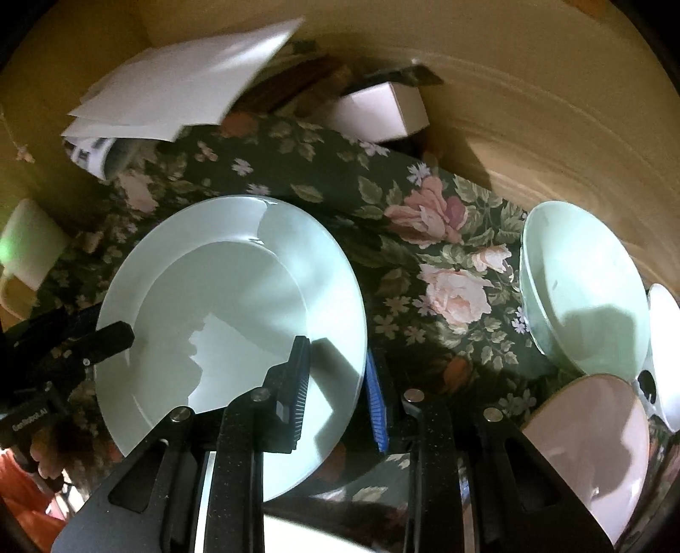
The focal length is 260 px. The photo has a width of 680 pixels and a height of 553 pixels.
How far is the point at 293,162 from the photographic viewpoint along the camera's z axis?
13.5 centimetres

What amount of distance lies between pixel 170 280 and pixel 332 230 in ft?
0.398

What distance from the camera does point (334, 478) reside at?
0.116m

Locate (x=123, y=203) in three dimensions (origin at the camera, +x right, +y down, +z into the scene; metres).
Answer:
(-0.219, -0.083, 0.201)

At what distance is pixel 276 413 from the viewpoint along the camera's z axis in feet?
0.234

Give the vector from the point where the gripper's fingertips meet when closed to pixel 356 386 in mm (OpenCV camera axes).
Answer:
(9, 8, -23)

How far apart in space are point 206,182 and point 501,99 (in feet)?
0.699

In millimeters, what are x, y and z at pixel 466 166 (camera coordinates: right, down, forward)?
(113, -98, 187)

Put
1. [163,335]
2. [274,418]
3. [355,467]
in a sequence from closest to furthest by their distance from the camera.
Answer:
[274,418] < [355,467] < [163,335]

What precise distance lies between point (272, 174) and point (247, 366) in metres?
0.108

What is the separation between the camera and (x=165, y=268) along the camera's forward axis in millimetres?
158

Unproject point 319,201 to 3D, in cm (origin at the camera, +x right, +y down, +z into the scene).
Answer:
(-0.8, -4.8, 15.2)

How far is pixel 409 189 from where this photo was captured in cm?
14.5

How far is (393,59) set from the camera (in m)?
0.140

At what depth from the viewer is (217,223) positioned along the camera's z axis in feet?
0.516

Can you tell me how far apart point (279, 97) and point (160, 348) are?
6.69 inches

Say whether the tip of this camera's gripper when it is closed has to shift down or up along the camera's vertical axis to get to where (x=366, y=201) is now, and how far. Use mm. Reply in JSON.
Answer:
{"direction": "up", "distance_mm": 84}

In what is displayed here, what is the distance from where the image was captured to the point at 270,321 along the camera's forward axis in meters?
0.137

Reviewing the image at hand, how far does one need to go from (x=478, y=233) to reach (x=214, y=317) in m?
0.184

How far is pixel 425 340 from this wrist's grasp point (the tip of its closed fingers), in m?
0.058

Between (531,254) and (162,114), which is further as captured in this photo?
(531,254)

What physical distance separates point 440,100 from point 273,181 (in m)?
0.140

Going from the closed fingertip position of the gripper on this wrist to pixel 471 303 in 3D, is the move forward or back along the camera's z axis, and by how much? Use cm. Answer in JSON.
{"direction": "forward", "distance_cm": 2.8}

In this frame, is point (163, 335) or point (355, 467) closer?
point (355, 467)

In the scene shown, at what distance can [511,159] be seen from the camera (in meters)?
0.156

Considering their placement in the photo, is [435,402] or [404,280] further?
[404,280]

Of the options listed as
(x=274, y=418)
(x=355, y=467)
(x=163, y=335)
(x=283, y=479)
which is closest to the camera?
(x=274, y=418)
